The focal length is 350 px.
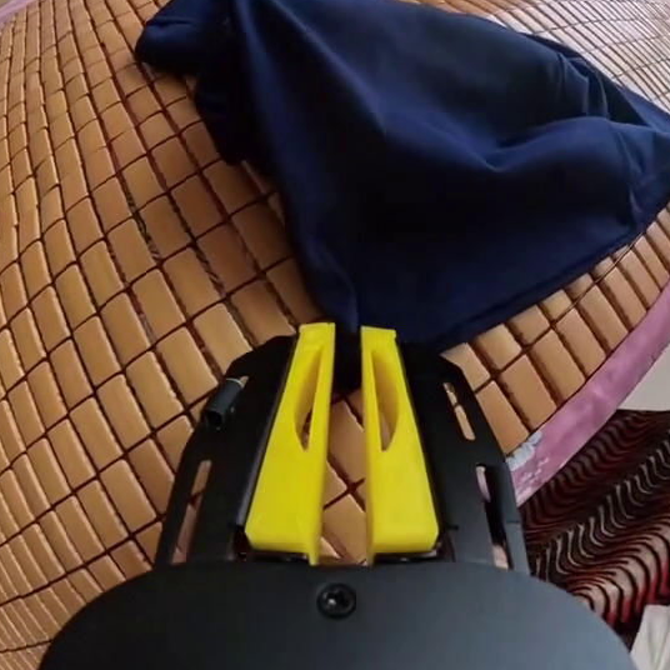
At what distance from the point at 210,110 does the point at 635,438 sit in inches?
20.39

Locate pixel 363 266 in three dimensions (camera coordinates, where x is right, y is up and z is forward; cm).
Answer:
(1.5, 3.7, 18.5)

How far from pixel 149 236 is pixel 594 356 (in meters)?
0.283

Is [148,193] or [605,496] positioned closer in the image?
[148,193]

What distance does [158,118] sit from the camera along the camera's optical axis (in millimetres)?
211

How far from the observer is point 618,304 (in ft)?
0.598

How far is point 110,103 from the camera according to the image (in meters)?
0.216

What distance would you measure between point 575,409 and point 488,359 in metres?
0.069

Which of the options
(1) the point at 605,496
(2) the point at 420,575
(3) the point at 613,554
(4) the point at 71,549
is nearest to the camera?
(2) the point at 420,575

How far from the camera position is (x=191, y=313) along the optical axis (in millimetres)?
186

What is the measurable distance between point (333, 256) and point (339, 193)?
0.034m

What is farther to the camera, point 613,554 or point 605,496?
point 605,496

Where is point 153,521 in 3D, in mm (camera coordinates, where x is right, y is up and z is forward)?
(-103, -105, 167)

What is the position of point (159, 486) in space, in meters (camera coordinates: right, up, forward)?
(-0.097, -0.083, 0.169)

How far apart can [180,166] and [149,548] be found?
0.766ft

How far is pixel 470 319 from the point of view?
183mm

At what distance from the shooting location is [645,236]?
190 millimetres

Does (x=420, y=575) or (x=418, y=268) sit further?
(x=418, y=268)

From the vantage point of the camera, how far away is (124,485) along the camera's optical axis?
170mm

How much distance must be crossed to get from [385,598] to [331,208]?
0.554ft

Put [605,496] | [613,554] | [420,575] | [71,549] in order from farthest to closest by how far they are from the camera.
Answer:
[605,496]
[613,554]
[71,549]
[420,575]

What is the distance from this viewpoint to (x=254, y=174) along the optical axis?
7.89 inches

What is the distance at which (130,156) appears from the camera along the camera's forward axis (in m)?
0.204
